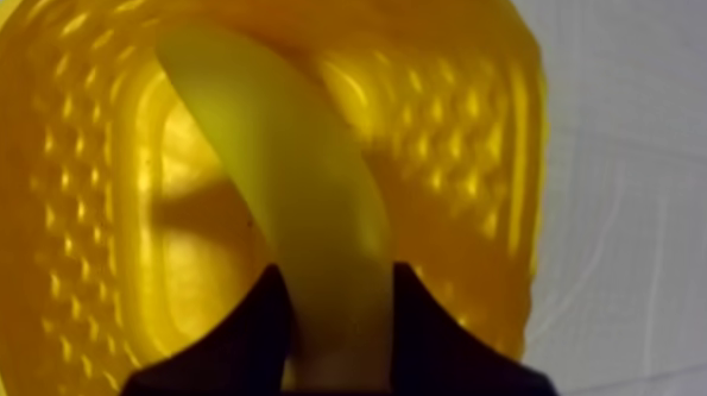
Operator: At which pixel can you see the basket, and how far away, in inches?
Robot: (62, 208), 6 inches
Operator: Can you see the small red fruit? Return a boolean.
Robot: false
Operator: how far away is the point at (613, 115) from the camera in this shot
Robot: approx. 10 inches
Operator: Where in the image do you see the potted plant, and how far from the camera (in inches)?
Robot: not in frame
